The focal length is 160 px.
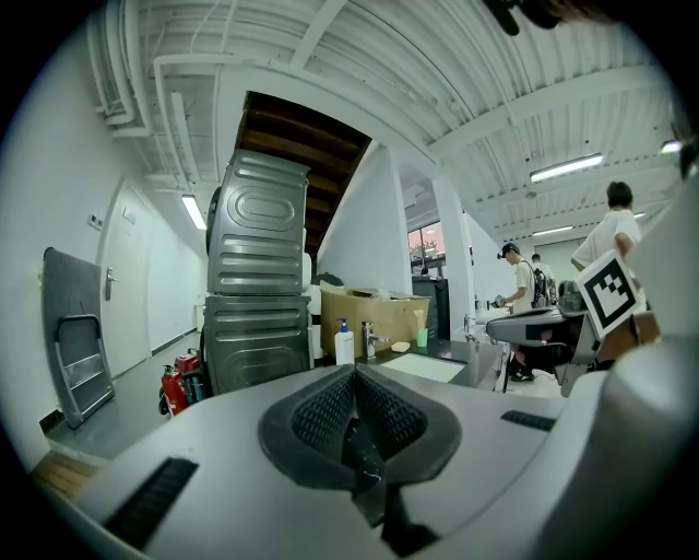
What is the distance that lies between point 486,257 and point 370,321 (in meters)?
6.808

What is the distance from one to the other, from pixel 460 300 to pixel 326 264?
6.271 ft

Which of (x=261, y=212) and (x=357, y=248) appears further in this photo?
(x=357, y=248)

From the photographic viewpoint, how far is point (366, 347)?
715 millimetres

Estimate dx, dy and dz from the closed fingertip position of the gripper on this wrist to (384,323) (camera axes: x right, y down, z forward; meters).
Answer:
(0.158, 0.161, 0.722)

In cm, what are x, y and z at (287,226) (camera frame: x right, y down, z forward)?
(-36.1, -30.5, 85.7)

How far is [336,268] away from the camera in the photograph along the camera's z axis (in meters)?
2.244

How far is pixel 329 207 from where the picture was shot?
2074 millimetres

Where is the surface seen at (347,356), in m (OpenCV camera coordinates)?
(-0.019, 0.285, 0.602)

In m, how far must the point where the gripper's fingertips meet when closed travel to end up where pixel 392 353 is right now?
0.742

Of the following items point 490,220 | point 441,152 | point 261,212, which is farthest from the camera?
point 490,220

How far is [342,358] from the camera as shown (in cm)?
59.2

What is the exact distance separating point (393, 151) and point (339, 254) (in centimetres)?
141.1

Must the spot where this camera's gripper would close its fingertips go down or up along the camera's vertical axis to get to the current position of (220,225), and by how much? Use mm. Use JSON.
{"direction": "up", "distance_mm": 324}

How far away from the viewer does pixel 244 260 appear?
714mm

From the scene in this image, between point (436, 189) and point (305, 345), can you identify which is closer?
point (305, 345)

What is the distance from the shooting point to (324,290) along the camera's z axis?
113.0 cm

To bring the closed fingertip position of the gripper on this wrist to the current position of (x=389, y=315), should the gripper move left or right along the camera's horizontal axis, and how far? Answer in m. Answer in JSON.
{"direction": "right", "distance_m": 0.183}

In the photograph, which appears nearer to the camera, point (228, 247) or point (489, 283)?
point (228, 247)

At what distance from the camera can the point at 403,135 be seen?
1283mm

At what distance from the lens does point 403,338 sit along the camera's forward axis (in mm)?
912

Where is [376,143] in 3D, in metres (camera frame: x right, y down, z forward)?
(0.272, -1.614, 1.593)

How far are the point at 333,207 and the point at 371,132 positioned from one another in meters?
0.987

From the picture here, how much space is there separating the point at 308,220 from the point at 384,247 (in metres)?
1.208

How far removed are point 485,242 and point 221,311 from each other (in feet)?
24.773

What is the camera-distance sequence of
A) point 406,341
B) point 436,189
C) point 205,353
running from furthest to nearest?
point 436,189 > point 406,341 > point 205,353

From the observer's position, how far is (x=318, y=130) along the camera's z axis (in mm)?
1253
